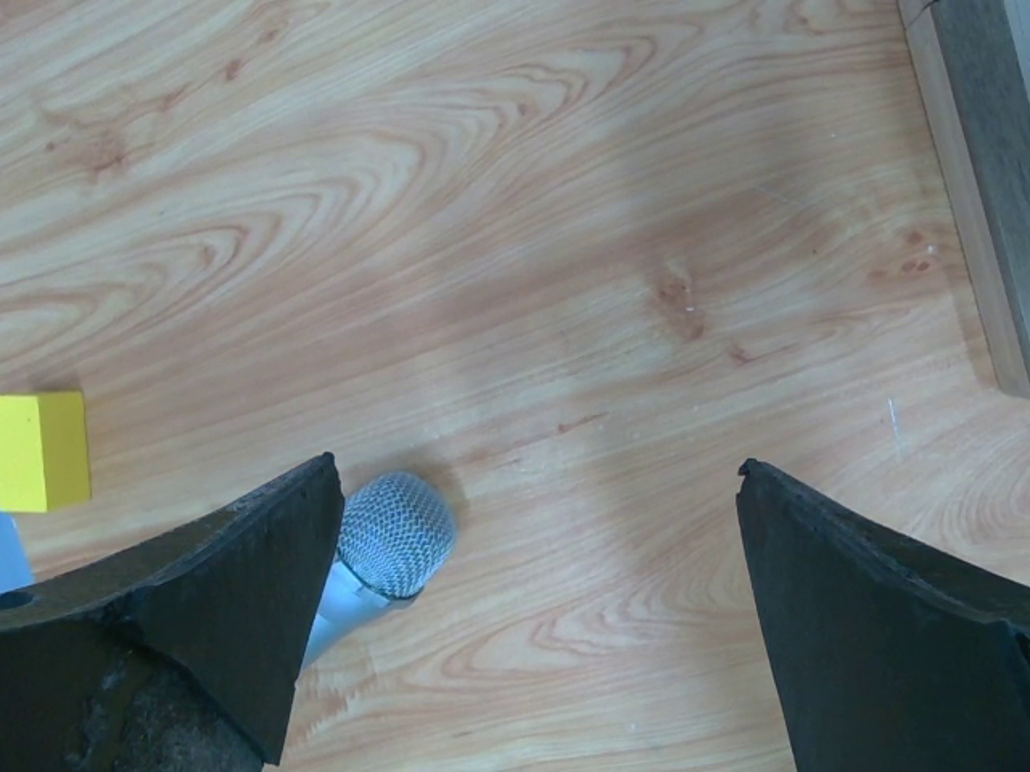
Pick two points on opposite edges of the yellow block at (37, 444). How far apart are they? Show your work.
Actual span ≈ 5.0 cm
Endpoints: (34, 394), (43, 511)
Apparent span = √((43 - 34)² + (511 - 394)²) = 117 px
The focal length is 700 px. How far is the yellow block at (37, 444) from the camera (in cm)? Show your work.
Depth = focal length × actual span / apparent span = 700 × 5.0 / 117 = 29.9 cm
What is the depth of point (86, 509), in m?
0.32
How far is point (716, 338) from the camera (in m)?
0.28
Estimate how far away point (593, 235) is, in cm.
27.7
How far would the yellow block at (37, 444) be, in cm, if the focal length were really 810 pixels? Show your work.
Depth = focal length × actual span / apparent span = 810 × 5.0 / 117 = 34.6 cm
